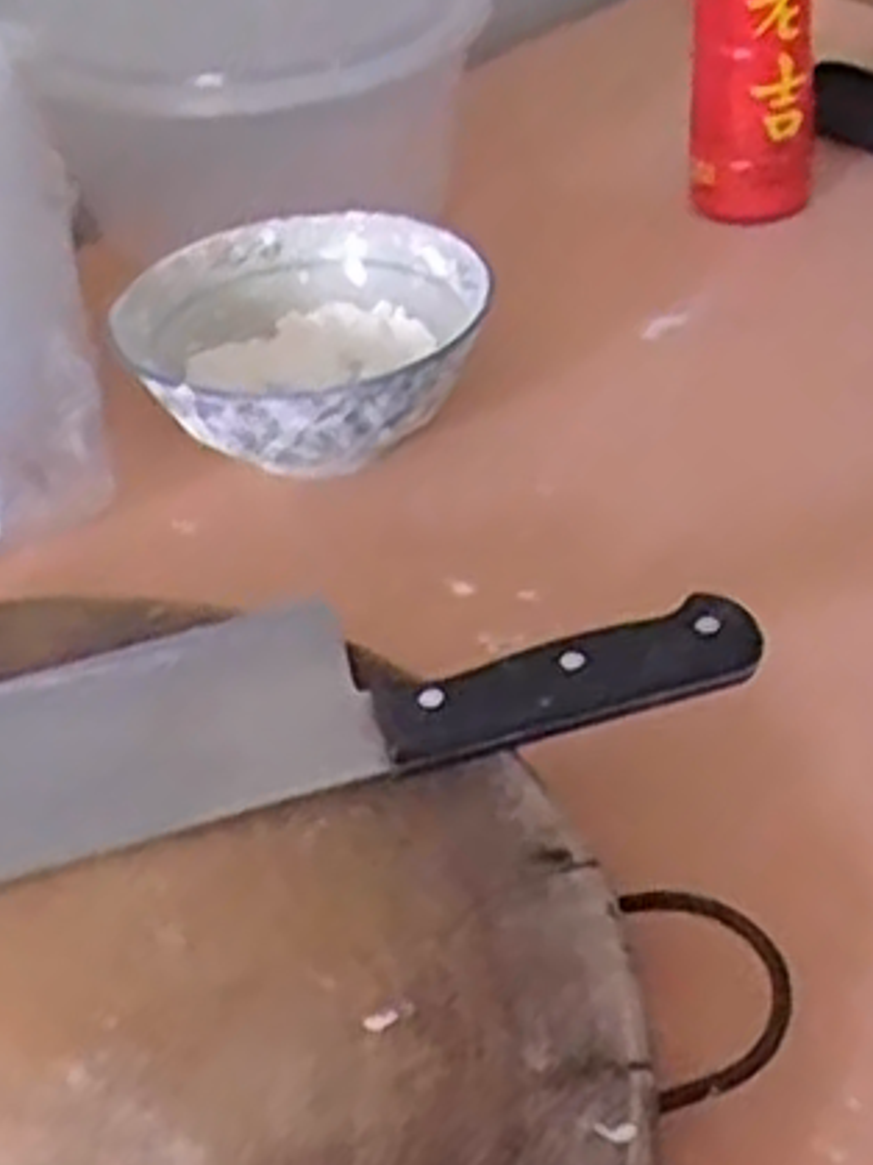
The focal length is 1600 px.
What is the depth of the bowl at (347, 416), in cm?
65.4
